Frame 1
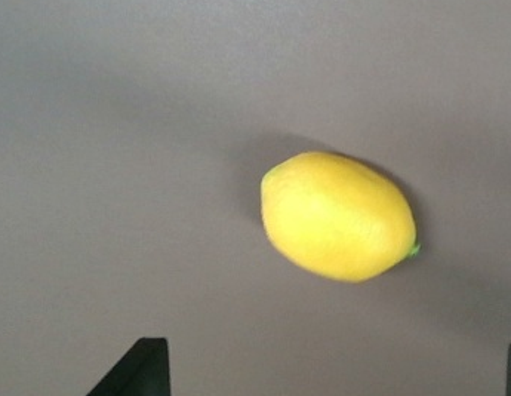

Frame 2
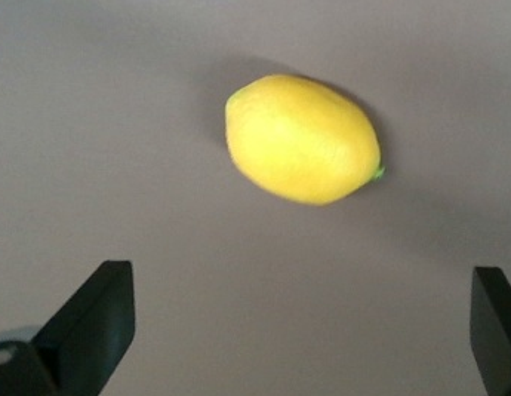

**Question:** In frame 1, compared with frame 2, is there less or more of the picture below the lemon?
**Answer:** less

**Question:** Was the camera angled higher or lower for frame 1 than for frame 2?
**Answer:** higher

